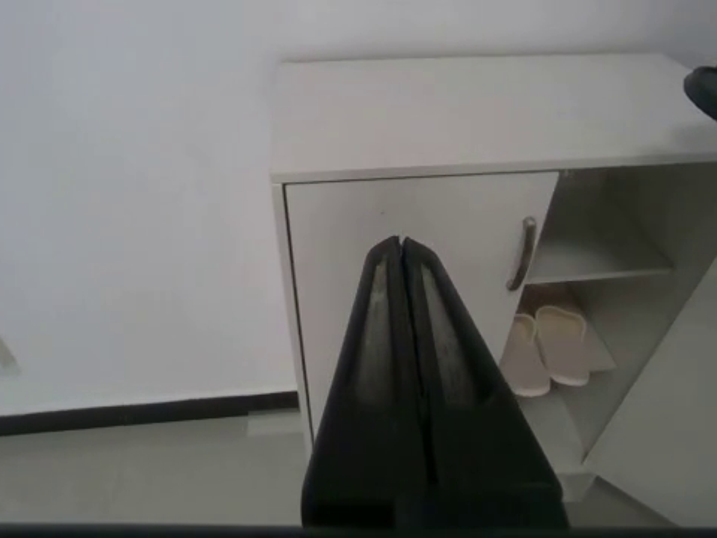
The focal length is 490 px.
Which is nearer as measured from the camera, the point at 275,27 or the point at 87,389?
the point at 275,27

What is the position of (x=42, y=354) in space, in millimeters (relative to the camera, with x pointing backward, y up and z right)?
(-909, -162, -594)

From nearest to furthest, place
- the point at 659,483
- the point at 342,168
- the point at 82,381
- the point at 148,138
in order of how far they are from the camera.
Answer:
1. the point at 342,168
2. the point at 148,138
3. the point at 659,483
4. the point at 82,381

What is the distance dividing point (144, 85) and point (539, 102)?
0.482m

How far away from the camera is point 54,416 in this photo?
3.345ft

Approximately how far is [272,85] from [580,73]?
1.261 ft

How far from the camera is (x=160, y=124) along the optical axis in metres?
0.656

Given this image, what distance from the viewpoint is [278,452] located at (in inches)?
40.81

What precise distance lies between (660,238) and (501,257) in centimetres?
31.9

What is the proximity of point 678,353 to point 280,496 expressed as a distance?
75.8 centimetres

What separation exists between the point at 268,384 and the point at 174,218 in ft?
1.455

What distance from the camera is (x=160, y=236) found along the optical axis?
2.516 feet

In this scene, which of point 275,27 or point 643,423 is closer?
point 275,27

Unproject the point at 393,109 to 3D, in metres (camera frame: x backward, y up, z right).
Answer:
(-0.498, 0.162, 0.035)

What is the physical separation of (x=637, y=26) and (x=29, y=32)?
762mm

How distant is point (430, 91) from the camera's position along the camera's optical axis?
0.535 metres

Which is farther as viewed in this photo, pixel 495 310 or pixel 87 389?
pixel 87 389

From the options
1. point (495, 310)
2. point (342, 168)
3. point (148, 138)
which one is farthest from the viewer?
point (148, 138)

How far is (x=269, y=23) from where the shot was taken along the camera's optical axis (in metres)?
0.593

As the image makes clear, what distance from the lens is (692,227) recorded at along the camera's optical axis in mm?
602

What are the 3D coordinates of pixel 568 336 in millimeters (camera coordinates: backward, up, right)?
(-815, -115, 353)

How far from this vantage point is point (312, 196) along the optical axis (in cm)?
41.1

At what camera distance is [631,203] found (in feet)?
2.374
